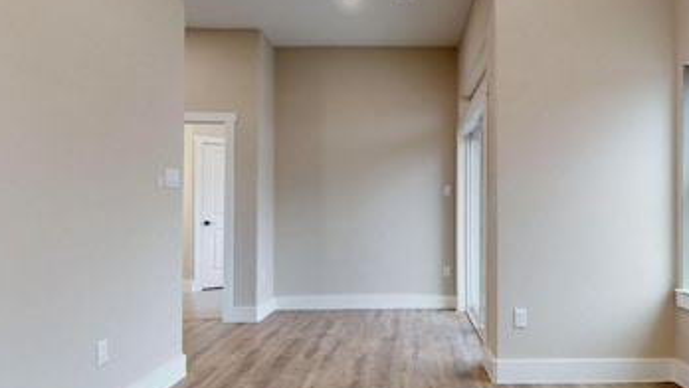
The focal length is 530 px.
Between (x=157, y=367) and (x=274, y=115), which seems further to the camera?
(x=274, y=115)

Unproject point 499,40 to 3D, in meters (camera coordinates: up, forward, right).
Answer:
(0.92, 3.09, 0.94)

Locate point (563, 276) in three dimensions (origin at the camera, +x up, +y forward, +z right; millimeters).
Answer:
(-490, 2990, 1311)

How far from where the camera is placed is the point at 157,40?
3.14m

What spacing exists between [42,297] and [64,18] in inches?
44.8

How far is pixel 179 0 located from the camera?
3404 mm

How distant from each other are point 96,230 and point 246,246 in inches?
104

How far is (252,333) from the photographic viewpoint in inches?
183

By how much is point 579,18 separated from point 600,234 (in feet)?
4.25

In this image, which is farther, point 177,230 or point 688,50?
point 177,230

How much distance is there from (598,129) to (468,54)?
6.21 feet

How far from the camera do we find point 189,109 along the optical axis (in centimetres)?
527

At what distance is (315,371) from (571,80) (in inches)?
95.6

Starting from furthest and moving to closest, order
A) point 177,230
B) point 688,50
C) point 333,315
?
point 333,315 > point 177,230 > point 688,50

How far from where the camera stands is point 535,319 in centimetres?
302

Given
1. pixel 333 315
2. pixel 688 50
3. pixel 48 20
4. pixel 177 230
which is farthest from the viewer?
pixel 333 315

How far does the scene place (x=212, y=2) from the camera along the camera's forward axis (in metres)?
4.57

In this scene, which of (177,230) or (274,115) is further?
(274,115)

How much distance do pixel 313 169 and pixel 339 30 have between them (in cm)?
144

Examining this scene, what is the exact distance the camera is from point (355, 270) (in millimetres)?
5637

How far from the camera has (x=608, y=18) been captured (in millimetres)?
2991

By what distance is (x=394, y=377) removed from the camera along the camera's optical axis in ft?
10.8

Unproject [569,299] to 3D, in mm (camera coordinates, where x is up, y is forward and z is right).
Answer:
(-633, 2989, 1349)
